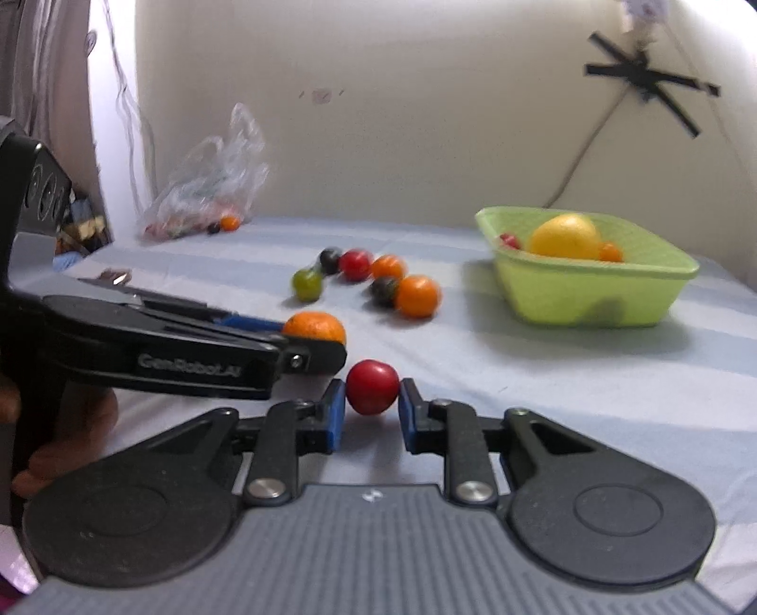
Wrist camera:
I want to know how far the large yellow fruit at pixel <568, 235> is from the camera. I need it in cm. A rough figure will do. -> ~23 cm
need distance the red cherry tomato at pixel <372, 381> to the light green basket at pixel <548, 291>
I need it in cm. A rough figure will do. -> ~14 cm
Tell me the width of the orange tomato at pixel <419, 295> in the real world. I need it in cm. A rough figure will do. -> ~3 cm
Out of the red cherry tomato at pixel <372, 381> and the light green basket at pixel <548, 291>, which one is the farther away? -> the light green basket
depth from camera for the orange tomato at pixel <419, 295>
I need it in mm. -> ~239 mm
